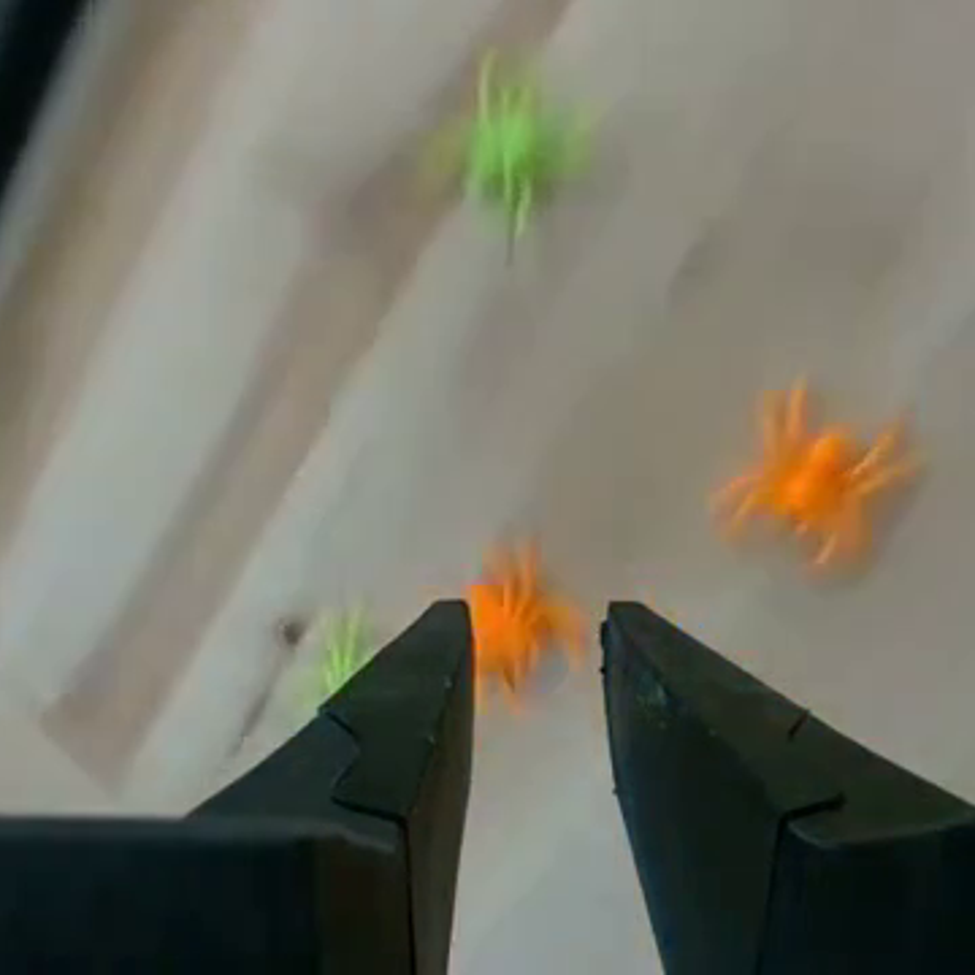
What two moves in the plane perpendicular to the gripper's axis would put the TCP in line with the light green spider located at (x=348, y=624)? 3.5 centimeters left; 3.3 centimeters down
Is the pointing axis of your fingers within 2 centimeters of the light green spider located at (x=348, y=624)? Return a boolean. false
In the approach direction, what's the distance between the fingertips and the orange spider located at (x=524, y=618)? 5.7 centimeters
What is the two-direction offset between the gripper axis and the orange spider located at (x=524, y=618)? 0.1 centimeters right; 2.6 centimeters down
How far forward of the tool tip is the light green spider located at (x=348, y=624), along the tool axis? 6.7 centimeters
